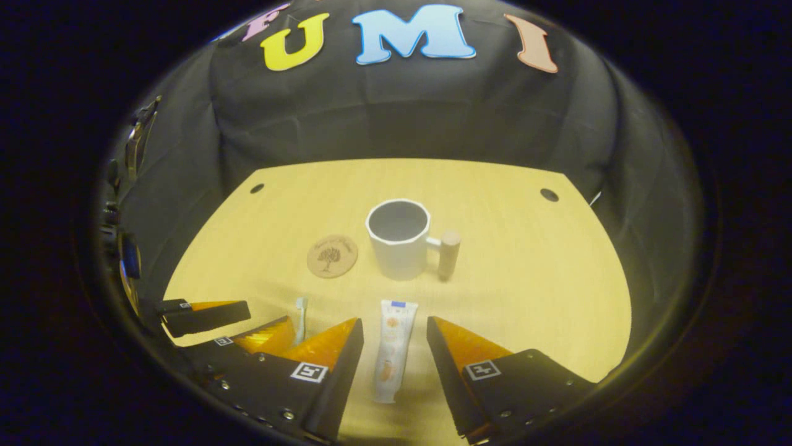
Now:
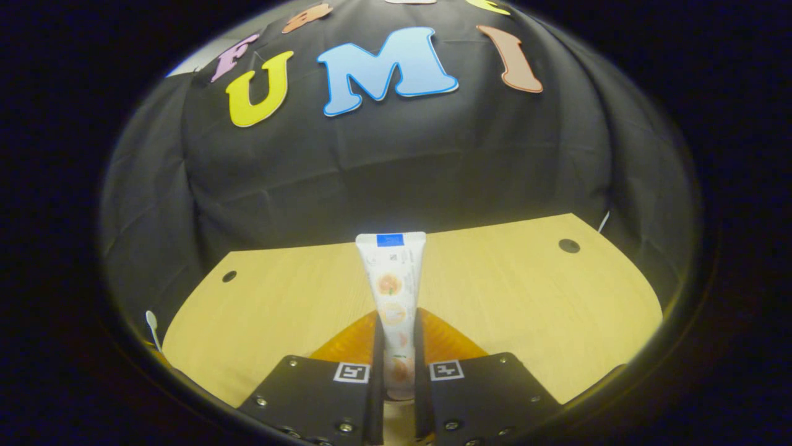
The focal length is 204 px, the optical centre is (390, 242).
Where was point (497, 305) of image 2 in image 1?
[469, 215]
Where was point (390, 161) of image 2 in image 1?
[409, 102]
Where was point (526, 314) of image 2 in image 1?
[489, 226]
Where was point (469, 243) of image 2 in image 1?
[461, 173]
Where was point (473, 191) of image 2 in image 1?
[475, 135]
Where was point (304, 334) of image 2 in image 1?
[326, 221]
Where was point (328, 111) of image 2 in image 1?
[360, 60]
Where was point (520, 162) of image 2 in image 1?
[521, 121]
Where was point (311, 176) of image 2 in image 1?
[340, 108]
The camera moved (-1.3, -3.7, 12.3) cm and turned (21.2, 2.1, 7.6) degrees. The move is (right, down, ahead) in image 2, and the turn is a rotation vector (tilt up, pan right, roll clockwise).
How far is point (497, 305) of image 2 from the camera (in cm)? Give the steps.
Same point in image 1: (469, 215)
Lens distortion: too large to triangulate
Estimated depth ≈ 23.7 cm
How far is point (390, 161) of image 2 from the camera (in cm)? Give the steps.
Same point in image 1: (409, 102)
Lens distortion: too large to triangulate
Estimated depth ≈ 42.8 cm
